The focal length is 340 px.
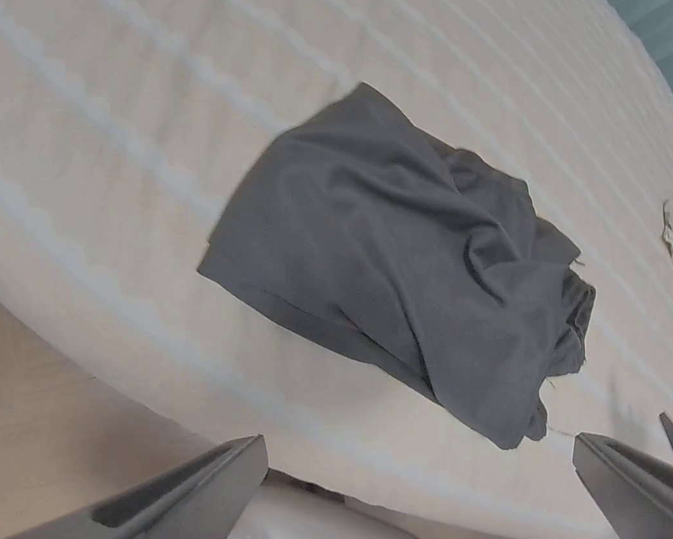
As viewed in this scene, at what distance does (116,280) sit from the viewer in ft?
0.604

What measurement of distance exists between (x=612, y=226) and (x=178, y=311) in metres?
0.507

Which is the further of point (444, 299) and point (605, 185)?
point (605, 185)

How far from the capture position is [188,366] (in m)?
0.190

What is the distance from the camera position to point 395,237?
230mm

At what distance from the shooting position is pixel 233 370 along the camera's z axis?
0.195 metres

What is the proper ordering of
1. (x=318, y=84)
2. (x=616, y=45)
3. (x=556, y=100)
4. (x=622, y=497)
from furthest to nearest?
(x=616, y=45), (x=556, y=100), (x=318, y=84), (x=622, y=497)

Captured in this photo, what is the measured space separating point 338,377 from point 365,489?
90 mm

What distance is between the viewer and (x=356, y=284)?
0.702 ft

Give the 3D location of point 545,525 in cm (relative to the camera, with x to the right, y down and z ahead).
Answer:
(19.7, 26.5, 24.3)

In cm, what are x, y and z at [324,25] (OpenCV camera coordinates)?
(-2.1, -21.9, 26.9)

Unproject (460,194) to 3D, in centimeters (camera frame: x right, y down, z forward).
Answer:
(10.0, -6.3, 26.0)

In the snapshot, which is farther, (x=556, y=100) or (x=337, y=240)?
(x=556, y=100)

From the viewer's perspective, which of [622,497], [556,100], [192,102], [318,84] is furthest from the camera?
[556,100]

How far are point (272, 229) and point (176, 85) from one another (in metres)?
0.131

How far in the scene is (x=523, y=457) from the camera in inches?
9.47

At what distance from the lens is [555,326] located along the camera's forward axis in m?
0.249

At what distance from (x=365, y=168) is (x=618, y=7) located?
1.621 m

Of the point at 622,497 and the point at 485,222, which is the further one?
the point at 485,222

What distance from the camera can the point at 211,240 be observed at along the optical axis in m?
0.203

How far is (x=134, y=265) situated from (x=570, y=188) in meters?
0.440

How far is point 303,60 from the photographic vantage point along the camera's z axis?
25.4cm

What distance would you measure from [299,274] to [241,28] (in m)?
0.209
